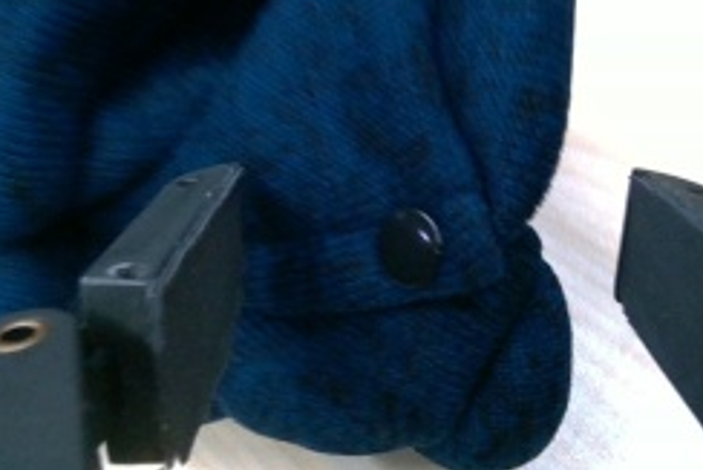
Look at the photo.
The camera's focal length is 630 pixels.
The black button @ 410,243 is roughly 0.01 m across.
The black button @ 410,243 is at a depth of 0.12 m.
